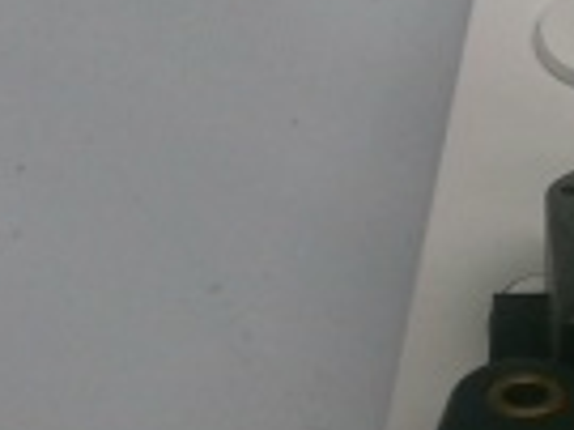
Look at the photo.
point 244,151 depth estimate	15.6 centimeters
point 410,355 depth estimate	9.4 centimeters
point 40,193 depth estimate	15.5 centimeters
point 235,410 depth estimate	13.8 centimeters
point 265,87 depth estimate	16.1 centimeters
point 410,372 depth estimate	9.3 centimeters
